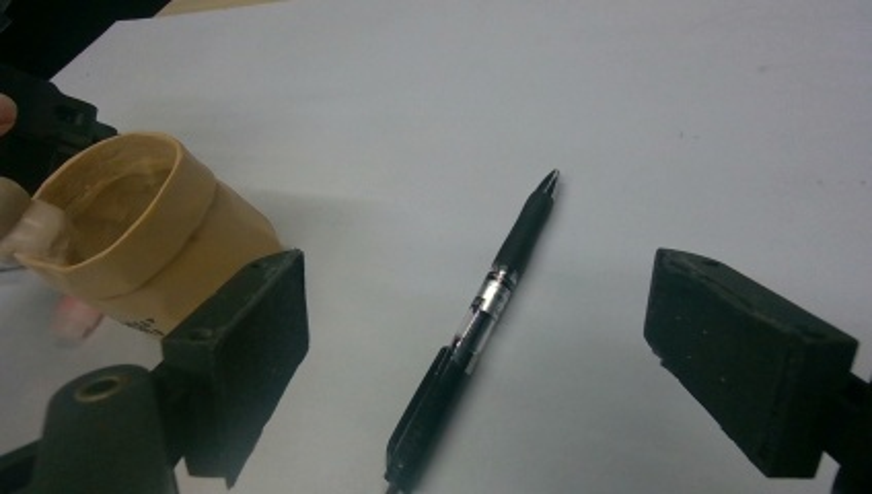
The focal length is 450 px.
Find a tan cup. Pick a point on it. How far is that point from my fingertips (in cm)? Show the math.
Where the fingertips would meet: pixel (470, 272), depth ≈ 11.2 cm
Tan cup: pixel (167, 231), depth ≈ 15.5 cm
Ahead = object depth − fingertip depth = 15.5 − 11.2 = 4.3 cm
Right of the fingertips ≈ -10.2 cm
Down from the fingertips ≈ -1.2 cm
Straight-line distance = √(ahead² + right² + down²) = √(4.3² + (-10.2)² + (-1.2)²) = 11.1 cm
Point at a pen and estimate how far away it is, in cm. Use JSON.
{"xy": [416, 433], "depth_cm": 14.7}
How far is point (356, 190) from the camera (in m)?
0.237
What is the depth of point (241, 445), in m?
0.071
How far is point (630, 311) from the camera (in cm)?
15.6
